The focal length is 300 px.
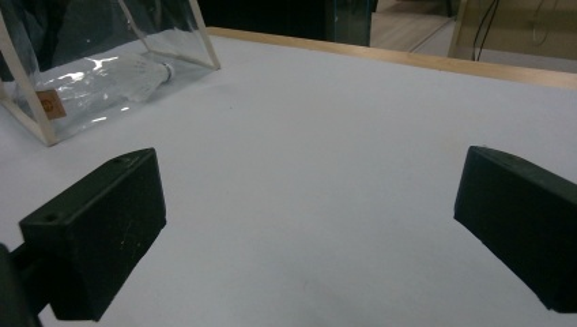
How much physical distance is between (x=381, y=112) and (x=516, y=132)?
0.121 metres

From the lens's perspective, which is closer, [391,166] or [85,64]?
[391,166]

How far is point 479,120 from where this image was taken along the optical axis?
286 millimetres

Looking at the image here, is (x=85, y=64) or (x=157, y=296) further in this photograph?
(x=85, y=64)

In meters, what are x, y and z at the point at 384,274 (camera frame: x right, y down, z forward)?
(0.058, 0.066, 0.176)

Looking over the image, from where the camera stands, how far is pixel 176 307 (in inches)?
6.83

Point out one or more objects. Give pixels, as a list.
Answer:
- shuttlecock (139, 72)

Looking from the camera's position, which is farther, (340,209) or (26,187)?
(26,187)

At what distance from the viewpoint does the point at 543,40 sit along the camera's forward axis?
120.4 cm

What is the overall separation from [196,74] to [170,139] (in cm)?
17.6

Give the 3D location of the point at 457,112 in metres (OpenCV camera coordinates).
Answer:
(0.175, -0.053, 0.301)

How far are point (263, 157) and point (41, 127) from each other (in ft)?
0.838

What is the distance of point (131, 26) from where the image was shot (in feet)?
1.752

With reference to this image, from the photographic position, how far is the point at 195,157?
28.8 cm

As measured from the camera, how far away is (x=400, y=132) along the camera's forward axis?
0.934 ft

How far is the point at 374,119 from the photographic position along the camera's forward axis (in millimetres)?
308

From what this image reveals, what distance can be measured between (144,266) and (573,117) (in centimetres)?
38.6

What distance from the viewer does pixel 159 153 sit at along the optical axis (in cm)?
30.0
